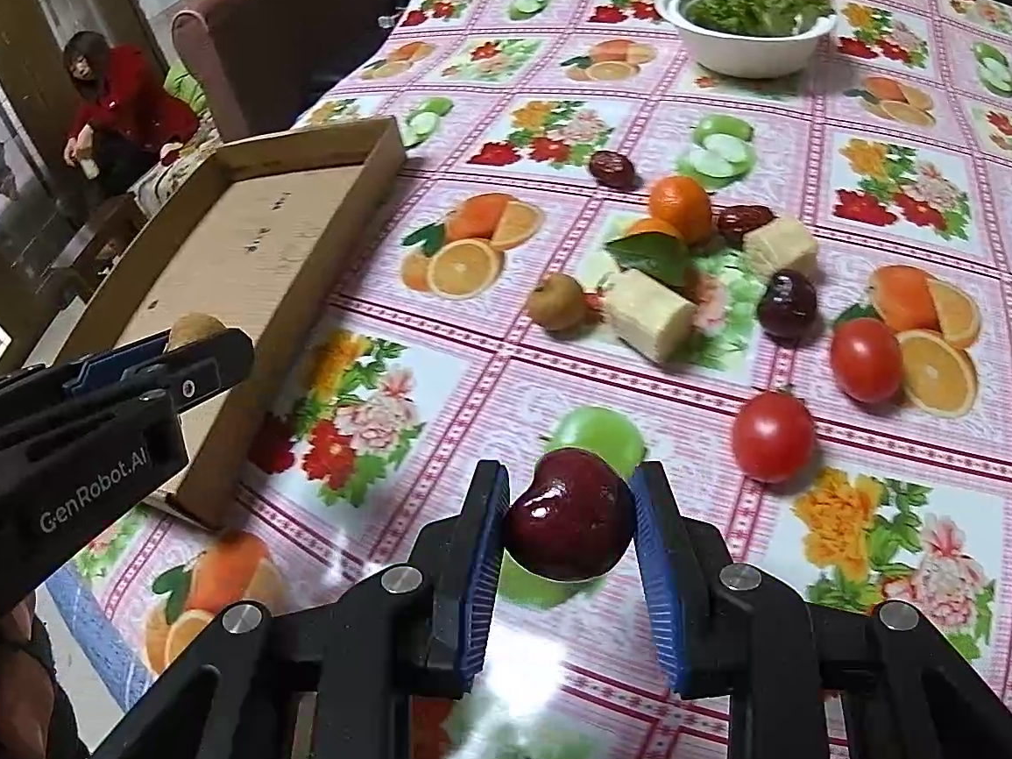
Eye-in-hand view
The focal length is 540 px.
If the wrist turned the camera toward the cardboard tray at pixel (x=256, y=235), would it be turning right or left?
left
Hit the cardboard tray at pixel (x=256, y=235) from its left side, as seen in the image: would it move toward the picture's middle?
yes
